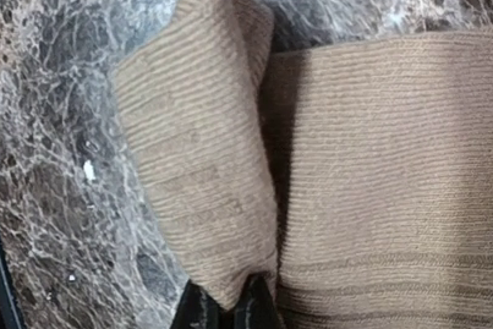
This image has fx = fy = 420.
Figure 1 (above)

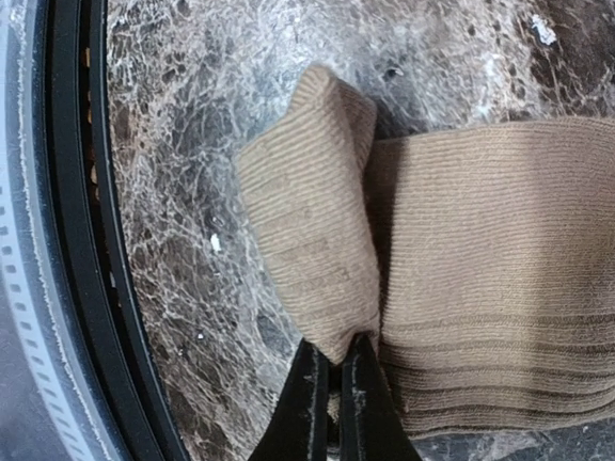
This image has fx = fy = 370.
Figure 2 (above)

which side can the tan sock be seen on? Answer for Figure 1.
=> right
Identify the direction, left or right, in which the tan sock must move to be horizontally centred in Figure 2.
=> left
